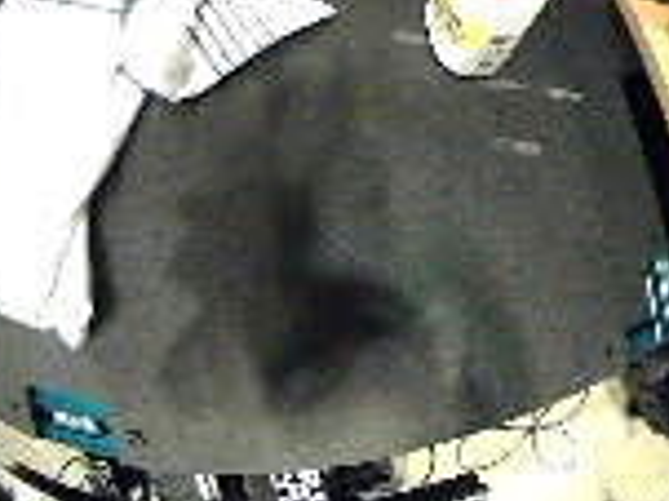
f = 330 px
Prompt: From the camera's point of view, is the point at (551, 361) or the point at (409, 467) farther away?
Response: Ranking the point at (409, 467) and the point at (551, 361) by depth, the farther comes out as the point at (409, 467).

Prompt: Camera-to-point at (657, 19) range?
Response: The point at (657, 19) has a depth from the camera of 28.2cm.

Prompt: Give me the depth of the dark worktop at (383, 219).
Response: The distance between the lens and the dark worktop at (383, 219) is 23.0cm.

Prompt: Give me the depth of the point at (312, 312).
Response: The point at (312, 312) lies at roughly 22.2cm from the camera.

Prompt: At what distance from the camera does the point at (622, 201) appear?
Response: The camera sees the point at (622, 201) at a depth of 23.3cm.

Prompt: camera to the point at (356, 152) distance pls
Response: The point at (356, 152) sits 23.5cm from the camera.

